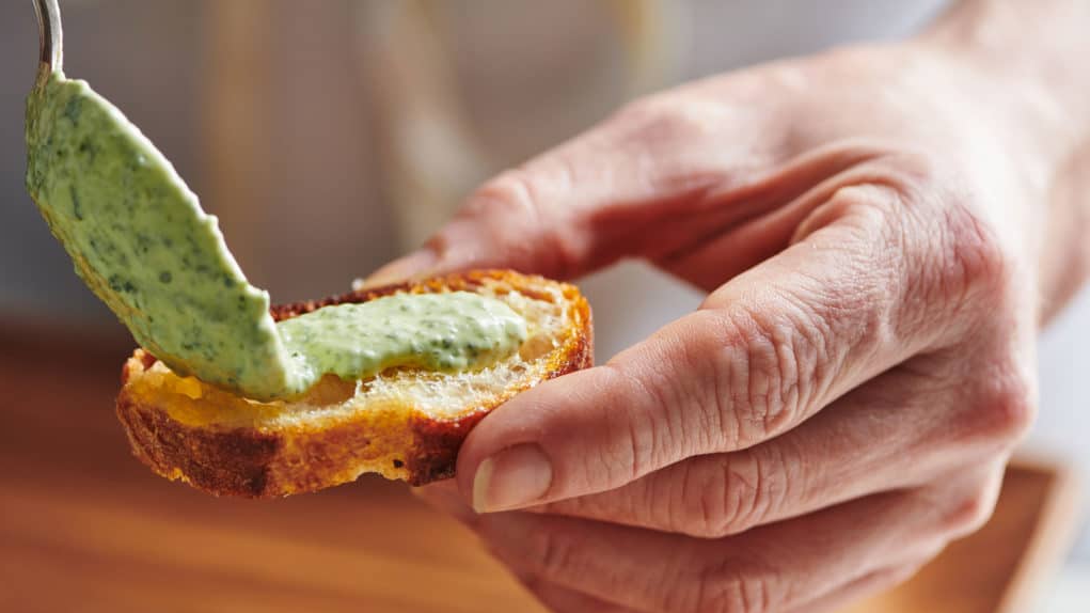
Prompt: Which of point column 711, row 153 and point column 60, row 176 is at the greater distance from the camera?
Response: Point column 711, row 153

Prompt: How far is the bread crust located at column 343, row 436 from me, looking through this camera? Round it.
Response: 31 centimeters

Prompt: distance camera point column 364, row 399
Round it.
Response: 32 centimeters

